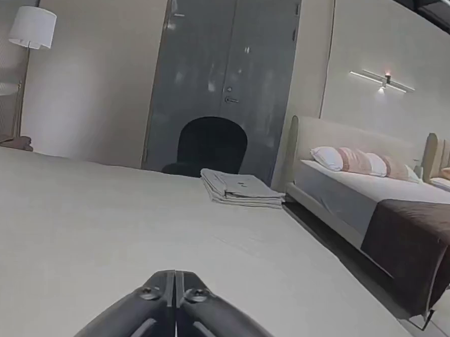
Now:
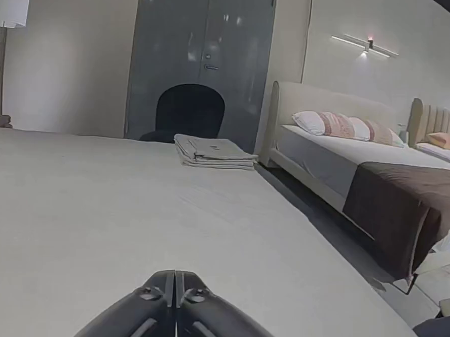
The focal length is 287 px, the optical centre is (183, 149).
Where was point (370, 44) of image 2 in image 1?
[387, 79]
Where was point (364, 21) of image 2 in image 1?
[382, 56]
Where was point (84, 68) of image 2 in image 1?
[105, 94]
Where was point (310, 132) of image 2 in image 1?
[328, 168]
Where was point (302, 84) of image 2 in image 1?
[321, 119]
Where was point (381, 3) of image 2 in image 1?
[398, 38]
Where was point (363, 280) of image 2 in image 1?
[395, 319]
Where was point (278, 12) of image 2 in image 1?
[299, 46]
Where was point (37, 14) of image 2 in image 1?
[61, 37]
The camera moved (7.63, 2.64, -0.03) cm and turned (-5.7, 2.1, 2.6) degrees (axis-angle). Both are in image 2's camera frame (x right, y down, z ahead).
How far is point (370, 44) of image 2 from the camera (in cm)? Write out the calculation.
Match in image 1: (387, 79)
Lens distortion: too large to triangulate
Estimated depth ≈ 297.1 cm
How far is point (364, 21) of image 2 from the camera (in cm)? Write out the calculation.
Match in image 1: (382, 56)
Lens distortion: too large to triangulate
Estimated depth ≈ 289.4 cm
